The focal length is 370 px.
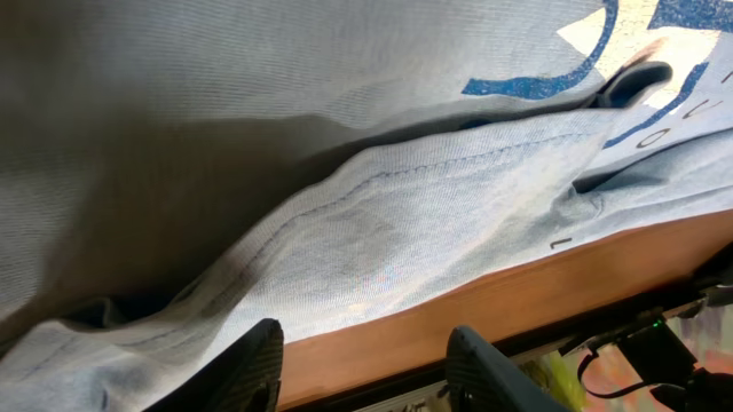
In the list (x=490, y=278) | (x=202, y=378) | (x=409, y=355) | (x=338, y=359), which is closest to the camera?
(x=202, y=378)

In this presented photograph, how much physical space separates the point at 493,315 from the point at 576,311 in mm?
160

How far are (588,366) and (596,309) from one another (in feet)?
0.361

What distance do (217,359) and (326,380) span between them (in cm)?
26.6

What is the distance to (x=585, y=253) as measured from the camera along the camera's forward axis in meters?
0.272

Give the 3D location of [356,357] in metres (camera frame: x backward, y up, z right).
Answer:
(-0.286, -0.116, -0.009)

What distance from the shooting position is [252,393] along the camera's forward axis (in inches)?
2.87

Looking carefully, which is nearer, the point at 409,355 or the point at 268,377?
the point at 268,377

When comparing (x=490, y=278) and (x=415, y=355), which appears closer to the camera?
(x=490, y=278)

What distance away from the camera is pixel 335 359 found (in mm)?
274

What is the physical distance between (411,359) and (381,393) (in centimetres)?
6.3

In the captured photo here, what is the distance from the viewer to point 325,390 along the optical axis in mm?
332

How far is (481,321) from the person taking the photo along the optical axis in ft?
1.042

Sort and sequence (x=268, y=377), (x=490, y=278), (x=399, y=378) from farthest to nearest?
(x=399, y=378) > (x=490, y=278) > (x=268, y=377)

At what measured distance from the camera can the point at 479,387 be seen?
0.071m

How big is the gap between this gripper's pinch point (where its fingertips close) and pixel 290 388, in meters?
0.236

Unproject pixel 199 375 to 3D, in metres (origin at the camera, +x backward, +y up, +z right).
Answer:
(-0.063, -0.029, -0.029)

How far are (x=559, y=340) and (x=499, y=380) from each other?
1.462ft

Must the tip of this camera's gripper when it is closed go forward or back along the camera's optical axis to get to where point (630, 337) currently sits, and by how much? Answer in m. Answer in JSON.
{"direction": "forward", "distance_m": 0.349}

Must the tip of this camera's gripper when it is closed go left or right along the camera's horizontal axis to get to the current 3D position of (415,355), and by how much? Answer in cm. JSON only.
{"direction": "right", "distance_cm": 4.3}

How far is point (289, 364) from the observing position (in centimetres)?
25.4

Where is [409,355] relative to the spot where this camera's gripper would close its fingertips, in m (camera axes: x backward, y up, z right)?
(-0.233, -0.098, 0.037)

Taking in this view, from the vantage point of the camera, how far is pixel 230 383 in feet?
0.202

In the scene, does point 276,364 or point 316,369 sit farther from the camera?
point 316,369

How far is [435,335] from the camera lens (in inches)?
12.14

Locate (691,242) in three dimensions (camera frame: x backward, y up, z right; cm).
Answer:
(-34.4, -3.3, 30.2)
